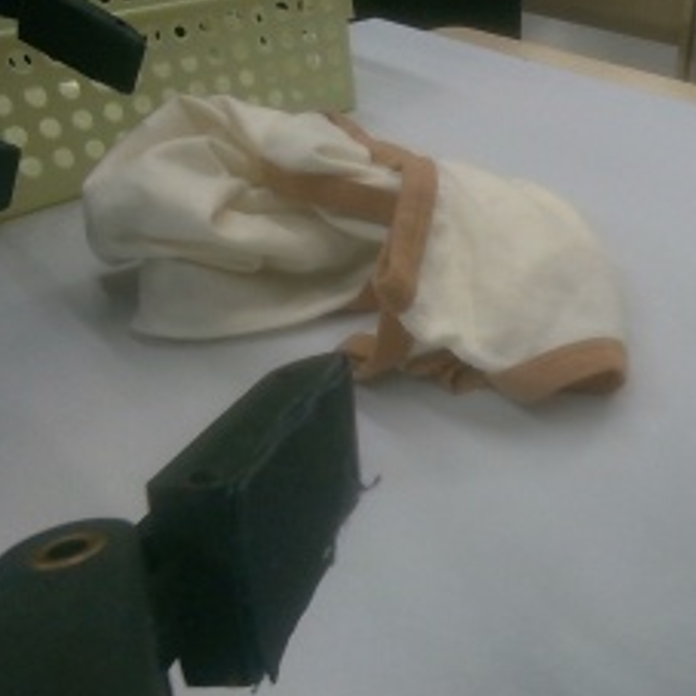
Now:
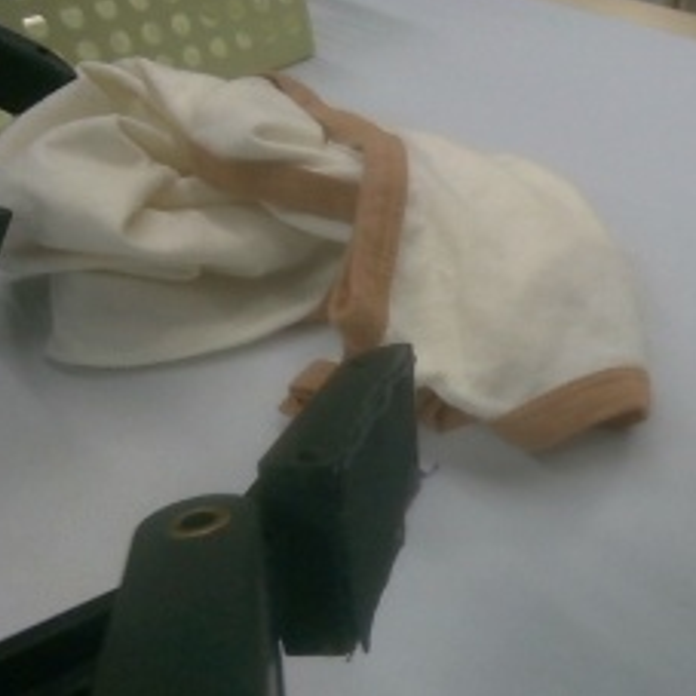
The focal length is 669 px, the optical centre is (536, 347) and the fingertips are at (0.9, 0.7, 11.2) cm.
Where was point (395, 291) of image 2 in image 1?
[423, 271]
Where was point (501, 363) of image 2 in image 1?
[505, 329]
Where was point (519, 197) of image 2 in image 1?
[527, 208]
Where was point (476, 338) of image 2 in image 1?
[486, 310]
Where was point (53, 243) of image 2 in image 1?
[151, 232]
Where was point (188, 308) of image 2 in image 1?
[249, 295]
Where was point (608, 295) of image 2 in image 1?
[595, 285]
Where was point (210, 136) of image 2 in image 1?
[278, 154]
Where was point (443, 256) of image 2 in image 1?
[462, 247]
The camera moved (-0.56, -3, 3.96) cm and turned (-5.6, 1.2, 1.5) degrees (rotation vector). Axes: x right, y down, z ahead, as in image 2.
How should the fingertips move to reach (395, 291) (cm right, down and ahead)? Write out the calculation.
In image 1: (423, 271)
Lens distortion: small
Corrected for the turn = (423, 271) rotated by (5.6, -1.2, -1.5) degrees = (404, 207)
Shift in y = 207 - 291 = -84 px
Pixels from centre = 207 - 347 = -140 px
Depth = (focal length * move down - pixels from centre * move ahead) / shift = (669 * (-3) - (-140) * 3.96) / (-84) = (-2007 - (-554.4)) / (-84) = -1452.6 / (-84) = 17.3 cm
Right of the camera = (x - centre x) * depth / focal length = (395 - 536) * 17.3 / 669 = -3.6 cm
Down from the camera = (y - centre y) * depth / focal length = (291 - 347) * 17.3 / 669 = -1.4 cm
From the fingertips = (right, down, depth) - fingertips = (-3.6, -1.4, 17.3) - (0.9, 0.7, 11.2) = (-4.5, -2.1, 6.1) cm
Would closing now pinch that exact spot? no
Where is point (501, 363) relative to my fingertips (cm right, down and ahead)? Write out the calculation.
In image 1: (505, 329)
Lens distortion: small
Corrected for the turn = (505, 329) rotated by (5.6, -1.2, -1.5) degrees = (489, 264)
Shift in y = 264 - 363 = -99 px
Pixels from centre = 264 - 347 = -83 px
Depth = (focal length * move down - pixels from centre * move ahead) / shift = (669 * (-3) - (-83) * 3.96) / (-99) = (-2007 - (-328.68)) / (-99) = -1678.32 / (-99) = 17.0 cm
Right of the camera = (x - centre x) * depth / focal length = (501 - 536) * 17.0 / 669 = -0.9 cm
Down from the camera = (y - centre y) * depth / focal length = (363 - 347) * 17.0 / 669 = 0.4 cm
From the fingertips = (right, down, depth) - fingertips = (-0.9, 0.4, 17.0) - (0.9, 0.7, 11.2) = (-1.8, -0.3, 5.8) cm
Would closing now pinch that exact spot? no
